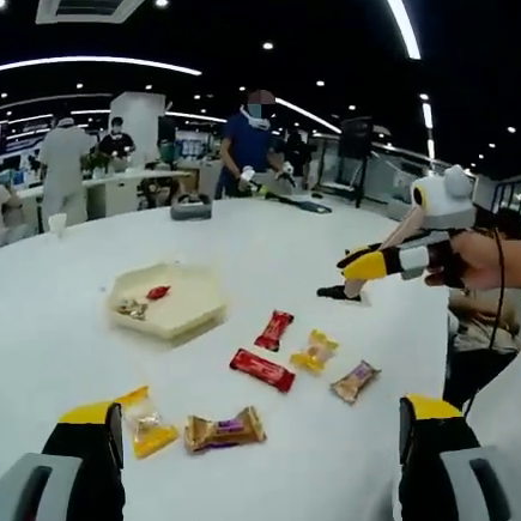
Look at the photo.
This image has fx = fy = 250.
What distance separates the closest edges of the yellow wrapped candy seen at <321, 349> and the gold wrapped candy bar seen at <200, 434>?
11 centimeters
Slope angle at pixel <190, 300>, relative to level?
5 deg
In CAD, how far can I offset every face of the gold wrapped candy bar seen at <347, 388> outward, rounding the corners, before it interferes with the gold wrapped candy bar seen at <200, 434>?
11 centimeters
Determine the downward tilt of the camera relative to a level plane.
23 deg
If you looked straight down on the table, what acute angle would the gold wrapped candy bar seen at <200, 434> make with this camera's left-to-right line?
19 deg
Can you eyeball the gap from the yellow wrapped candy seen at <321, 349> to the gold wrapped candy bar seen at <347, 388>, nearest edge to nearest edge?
3 centimeters
